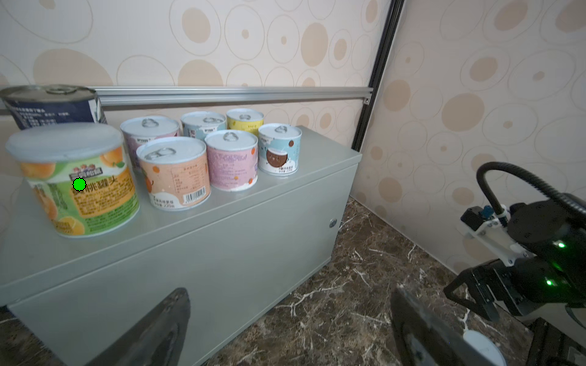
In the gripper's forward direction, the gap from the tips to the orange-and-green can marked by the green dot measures 101 mm.
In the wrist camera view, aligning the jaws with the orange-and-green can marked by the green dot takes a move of 184 mm to the left and 6 mm up.
